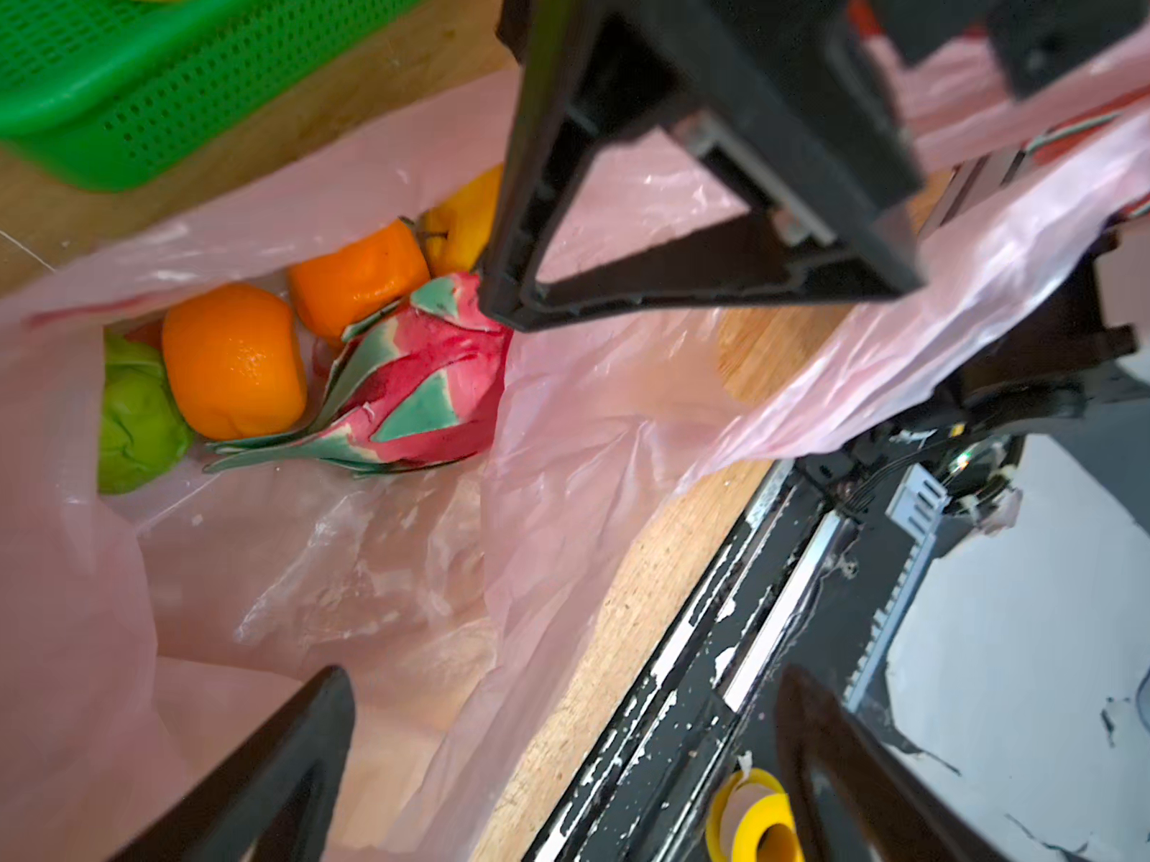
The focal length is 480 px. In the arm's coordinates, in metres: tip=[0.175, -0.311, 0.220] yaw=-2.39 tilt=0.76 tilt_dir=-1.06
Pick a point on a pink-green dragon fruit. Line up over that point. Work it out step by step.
Pink-green dragon fruit: pixel (427, 388)
Going straight down, the gripper lands at: (479, 601)
Offset right in the image ≈ -0.034 m
Offset up in the image ≈ 0.094 m
Image right, in the arm's axes = (cos(yaw), sin(yaw)) = (cos(-2.39), sin(-2.39)) = (-0.731, -0.683)
Image up, in the arm's axes = (-sin(yaw), cos(yaw)) = (0.683, -0.731)
Move = offset right × image right + offset up × image up = -0.034 × (-0.731, -0.683) + 0.094 × (0.683, -0.731) = (0.089, -0.045) m
Goal = tip + move = (0.175, -0.311) + (0.089, -0.045) = (0.264, -0.356) m
Length of the move = √(0.089² + (-0.045)²) = 0.100 m
Lined up already (within 0.02 m)? 0.100 ≥ 0.02, so no
